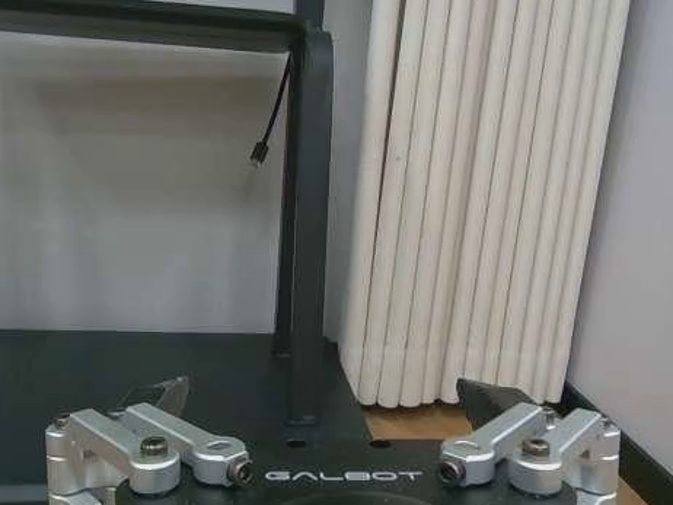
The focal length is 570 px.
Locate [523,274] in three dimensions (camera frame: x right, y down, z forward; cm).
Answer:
(28.9, 3.4, 90.6)

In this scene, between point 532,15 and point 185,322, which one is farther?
point 185,322

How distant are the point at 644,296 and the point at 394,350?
0.363m

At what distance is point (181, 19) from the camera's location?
2.067 ft

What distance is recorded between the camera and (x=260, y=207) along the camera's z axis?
3.196 ft

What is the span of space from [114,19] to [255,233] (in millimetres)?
437

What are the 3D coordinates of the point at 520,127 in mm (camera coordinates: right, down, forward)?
(266, -182, 849)

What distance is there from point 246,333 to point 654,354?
0.621 metres

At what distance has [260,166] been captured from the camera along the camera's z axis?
3.134ft

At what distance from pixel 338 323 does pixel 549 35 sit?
0.545m

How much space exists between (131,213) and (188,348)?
9.79 inches

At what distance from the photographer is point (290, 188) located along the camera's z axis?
85.3cm

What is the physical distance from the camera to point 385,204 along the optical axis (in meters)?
0.854

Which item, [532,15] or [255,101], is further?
[255,101]

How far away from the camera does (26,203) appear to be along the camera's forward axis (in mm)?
914

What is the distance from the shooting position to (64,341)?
0.898 metres

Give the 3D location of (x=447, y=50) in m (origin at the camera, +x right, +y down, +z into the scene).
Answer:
(0.154, -0.282, 0.807)

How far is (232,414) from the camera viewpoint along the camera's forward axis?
2.433 feet

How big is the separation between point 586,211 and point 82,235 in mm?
813

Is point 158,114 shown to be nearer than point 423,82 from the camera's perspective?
No

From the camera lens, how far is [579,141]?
86.6 centimetres
